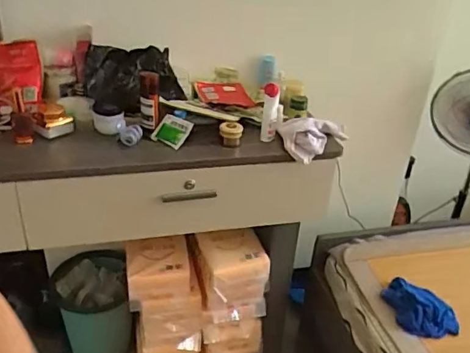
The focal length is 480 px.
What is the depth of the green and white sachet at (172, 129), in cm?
105.9
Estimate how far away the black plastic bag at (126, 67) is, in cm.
111.0
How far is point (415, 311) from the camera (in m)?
1.160
